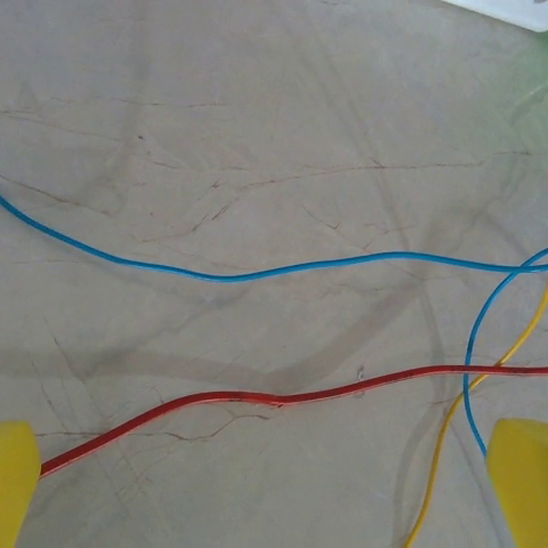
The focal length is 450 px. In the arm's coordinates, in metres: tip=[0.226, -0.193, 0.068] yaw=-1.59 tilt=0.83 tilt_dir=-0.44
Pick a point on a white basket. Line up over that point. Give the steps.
White basket: pixel (537, 22)
Where the gripper would land: (193, 432)
Gap right in the image ≈ 0.181 m
Gap up in the image ≈ 0.209 m
Image right, in the arm's axes = (cos(yaw), sin(yaw)) = (cos(-1.59), sin(-1.59)) = (-0.019, -1.000)
Image up, in the arm's axes = (-sin(yaw), cos(yaw)) = (1.000, -0.019)
Move = gap right × image right + gap up × image up = 0.181 × (-0.019, -1.000) + 0.209 × (1.000, -0.019) = (0.206, -0.185) m
New position = tip + move = (0.226, -0.193) + (0.206, -0.185) = (0.432, -0.378) m
Distance to move = √(0.206² + (-0.185)²) = 0.277 m
Lined up already (within 0.02 m)? 0.277 ≥ 0.02, so no
